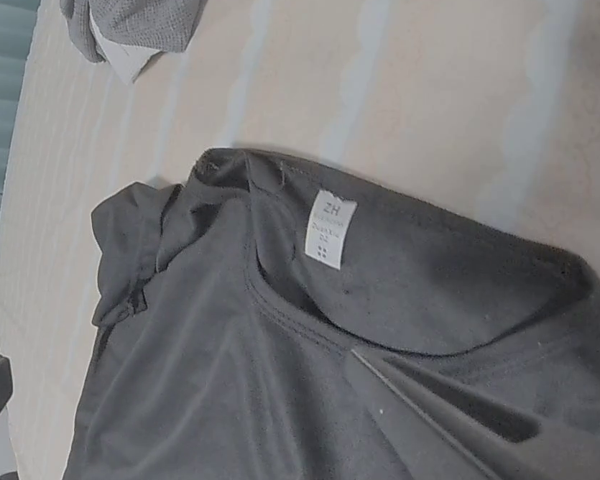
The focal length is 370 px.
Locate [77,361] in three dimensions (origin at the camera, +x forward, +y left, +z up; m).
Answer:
(0.397, 0.259, -0.160)

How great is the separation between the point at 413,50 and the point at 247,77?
10.2 cm

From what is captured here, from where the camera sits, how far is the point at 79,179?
404 millimetres

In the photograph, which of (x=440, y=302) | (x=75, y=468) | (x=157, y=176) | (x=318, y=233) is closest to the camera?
(x=440, y=302)

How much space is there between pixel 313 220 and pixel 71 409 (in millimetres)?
445

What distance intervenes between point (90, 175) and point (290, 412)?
1.112ft

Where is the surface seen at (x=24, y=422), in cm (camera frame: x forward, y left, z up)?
(64.7, 56.8, -44.3)

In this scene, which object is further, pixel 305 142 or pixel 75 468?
pixel 75 468

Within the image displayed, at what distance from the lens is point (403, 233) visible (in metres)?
0.16

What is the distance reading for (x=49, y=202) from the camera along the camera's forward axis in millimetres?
503

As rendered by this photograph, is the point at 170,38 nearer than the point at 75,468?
Yes

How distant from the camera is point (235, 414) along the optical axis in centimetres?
21.2

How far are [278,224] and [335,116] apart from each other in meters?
0.06

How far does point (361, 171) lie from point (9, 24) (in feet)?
4.74

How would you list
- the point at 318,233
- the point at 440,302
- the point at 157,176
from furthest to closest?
the point at 157,176
the point at 318,233
the point at 440,302

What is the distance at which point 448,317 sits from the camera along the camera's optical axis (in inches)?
5.71

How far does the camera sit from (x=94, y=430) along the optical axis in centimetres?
34.0

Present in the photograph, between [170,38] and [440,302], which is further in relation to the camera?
[170,38]

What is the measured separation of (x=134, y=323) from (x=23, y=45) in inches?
52.16

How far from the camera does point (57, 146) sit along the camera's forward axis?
1.601ft

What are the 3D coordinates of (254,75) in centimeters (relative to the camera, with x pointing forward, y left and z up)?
(20.7, 2.3, 9.6)

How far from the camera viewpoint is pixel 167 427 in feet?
0.86

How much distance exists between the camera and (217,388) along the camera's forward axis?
0.730 feet
